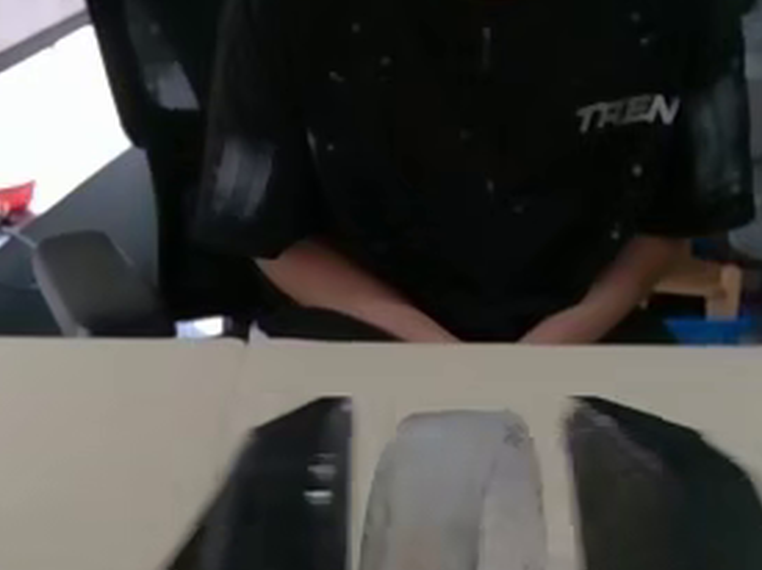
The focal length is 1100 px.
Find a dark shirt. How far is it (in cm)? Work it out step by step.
Pixel: (477, 148)
Opposite edges: (212, 123), (742, 78)
Span in the image = √((742 - 212)² + (123 - 78)²) = 532 px
Real span ≈ 45.3 cm
Depth = focal length · real span / span in the image = 1100 · 45.3 / 532 = 93.7 cm
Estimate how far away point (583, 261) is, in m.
0.994
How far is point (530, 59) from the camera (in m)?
0.882
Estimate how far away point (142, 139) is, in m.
1.187
